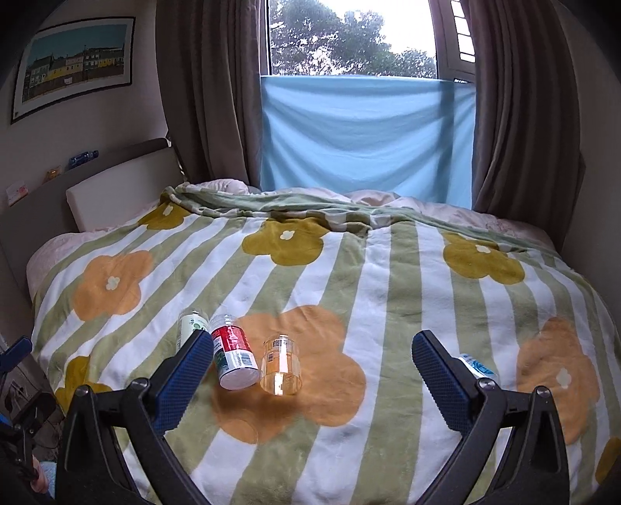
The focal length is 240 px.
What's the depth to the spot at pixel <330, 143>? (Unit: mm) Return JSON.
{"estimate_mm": 1044}
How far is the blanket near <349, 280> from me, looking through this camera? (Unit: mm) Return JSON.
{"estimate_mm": 532}
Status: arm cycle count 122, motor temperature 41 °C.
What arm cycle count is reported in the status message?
122 cycles.
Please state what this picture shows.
The picture shows a bed with a striped floral cover and several small containers on it, viewed from behind a pair of gripper fingers.
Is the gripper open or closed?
The gripper is open.
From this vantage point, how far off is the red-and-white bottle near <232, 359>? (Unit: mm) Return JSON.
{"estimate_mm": 316}
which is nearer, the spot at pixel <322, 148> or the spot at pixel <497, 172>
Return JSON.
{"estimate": "spot at pixel <497, 172>"}
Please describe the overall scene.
A bed with a green-and-white striped, floral cover stands in a room with a window flanked by dark curtains, the lower part of which is covered by blue fabric. A few small containers lie on the bed, and a framed picture hangs on the wall to the left. Two dark gripper fingers with blue pads extend into the foreground.
